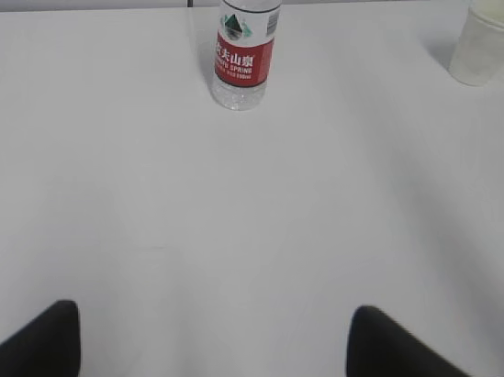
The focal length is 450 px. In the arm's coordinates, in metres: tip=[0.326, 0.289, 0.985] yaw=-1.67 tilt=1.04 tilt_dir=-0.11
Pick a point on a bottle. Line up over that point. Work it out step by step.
Bottle: pixel (244, 54)
Where the gripper would land: below the picture
Offset right in the picture ≈ 0.034 m
Offset up in the picture ≈ 0.359 m
Picture right, in the arm's axes = (cos(yaw), sin(yaw)) = (cos(-1.67), sin(-1.67)) = (-0.099, -0.995)
Picture up, in the arm's axes = (-sin(yaw), cos(yaw)) = (0.995, -0.099)
Move = offset right · picture right + offset up · picture up = 0.034 · (-0.099, -0.995) + 0.359 · (0.995, -0.099) = (0.354, -0.069) m
Target = tip + move = (0.326, 0.289) + (0.354, -0.069) = (0.680, 0.220) m
Length of the move = √(0.354² + (-0.069)²) = 0.361 m
Already lined up (within 0.02 m)? 0.361 ≥ 0.02, so no
